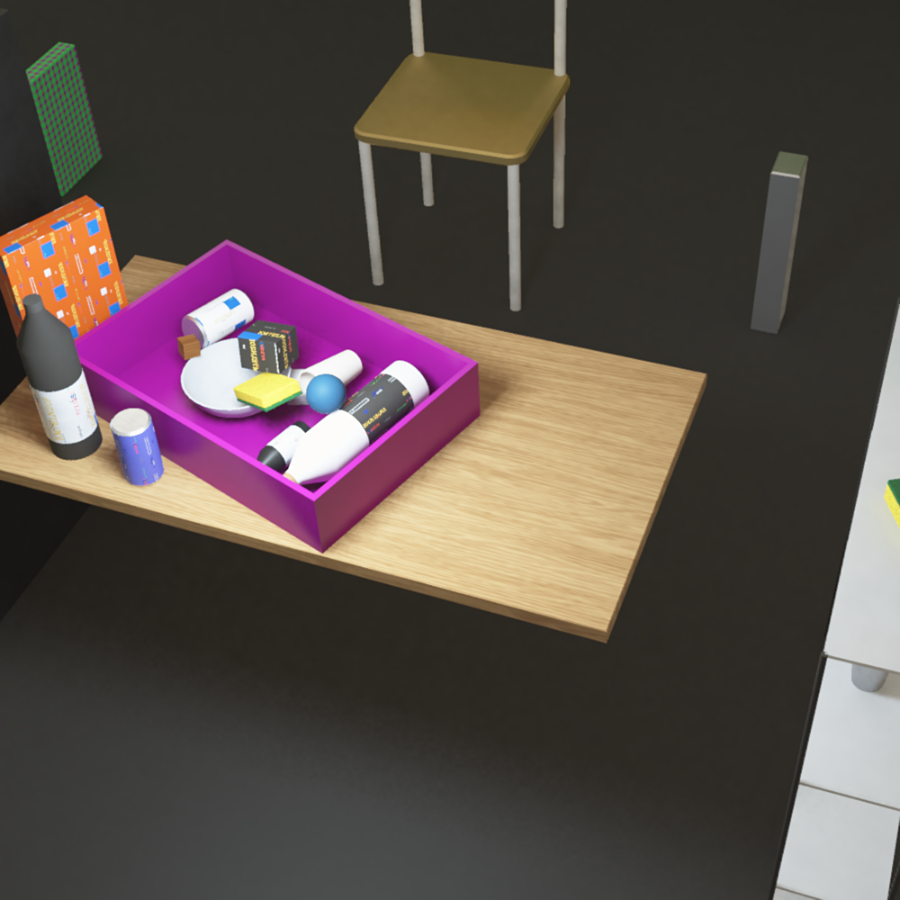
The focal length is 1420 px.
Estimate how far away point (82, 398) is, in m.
2.345
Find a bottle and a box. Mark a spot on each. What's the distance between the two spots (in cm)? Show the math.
Bottle: pixel (357, 424), depth ≈ 232.1 cm
Box: pixel (268, 346), depth ≈ 238.7 cm
Difference in the image plane ≈ 20.3 cm
Depth difference = 238.7 - 232.1 = 6.6 cm
Distance = √(difference in the image plane² + depth difference²) = √(20.3² + 6.6²) = 21.3 cm
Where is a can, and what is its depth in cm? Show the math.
Position in the image: (219, 318)
Opposite edges: (191, 334), (249, 300)
Size in the image = √((249 - 191)² + (334 - 300)²) = 67 px
Real size ≈ 12.5 cm
Distance from the camera = focal length · real size / size in the image = 1420 · 12.5 / 67 = 264.9 cm
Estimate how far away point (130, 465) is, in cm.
232.0
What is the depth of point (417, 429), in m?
2.297
